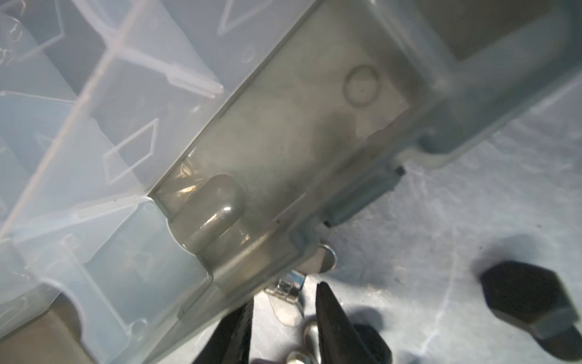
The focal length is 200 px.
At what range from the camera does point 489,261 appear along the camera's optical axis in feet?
0.289

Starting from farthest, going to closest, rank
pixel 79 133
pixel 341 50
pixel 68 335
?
pixel 68 335 → pixel 341 50 → pixel 79 133

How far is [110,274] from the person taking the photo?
79mm

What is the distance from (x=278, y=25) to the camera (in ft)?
0.294

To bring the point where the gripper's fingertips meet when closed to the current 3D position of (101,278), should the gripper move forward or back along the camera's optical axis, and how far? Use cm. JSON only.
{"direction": "back", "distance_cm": 1.8}

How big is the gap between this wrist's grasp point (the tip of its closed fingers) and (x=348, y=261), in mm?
36

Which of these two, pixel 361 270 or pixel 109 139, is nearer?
pixel 109 139

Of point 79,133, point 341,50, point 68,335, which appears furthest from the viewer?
point 68,335

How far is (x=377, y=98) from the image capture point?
0.285ft

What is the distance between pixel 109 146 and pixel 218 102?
47 millimetres

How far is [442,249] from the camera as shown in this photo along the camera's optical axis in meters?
0.092

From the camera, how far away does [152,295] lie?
8.7 centimetres

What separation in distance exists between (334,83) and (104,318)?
0.395ft

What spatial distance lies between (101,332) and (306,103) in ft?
0.362

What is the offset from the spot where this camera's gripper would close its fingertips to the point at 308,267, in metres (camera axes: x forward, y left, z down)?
(0.013, -0.013, -0.006)

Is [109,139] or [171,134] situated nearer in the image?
[109,139]

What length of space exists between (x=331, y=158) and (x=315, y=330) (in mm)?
89

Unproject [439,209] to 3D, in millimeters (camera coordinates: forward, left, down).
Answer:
(89, -68, 13)

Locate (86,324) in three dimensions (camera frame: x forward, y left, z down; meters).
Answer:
(0.068, 0.066, 0.046)

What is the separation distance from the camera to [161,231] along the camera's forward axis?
110 millimetres

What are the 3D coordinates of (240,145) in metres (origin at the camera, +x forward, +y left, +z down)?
(0.104, 0.023, -0.015)

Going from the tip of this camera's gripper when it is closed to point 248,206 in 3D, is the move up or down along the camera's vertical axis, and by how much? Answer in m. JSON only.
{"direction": "up", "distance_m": 0.036}

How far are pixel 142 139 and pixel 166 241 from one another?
53 mm

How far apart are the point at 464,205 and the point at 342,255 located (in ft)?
0.185

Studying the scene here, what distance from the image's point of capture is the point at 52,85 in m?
0.105

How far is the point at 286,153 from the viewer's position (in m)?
0.099

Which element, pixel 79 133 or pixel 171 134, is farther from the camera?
pixel 171 134
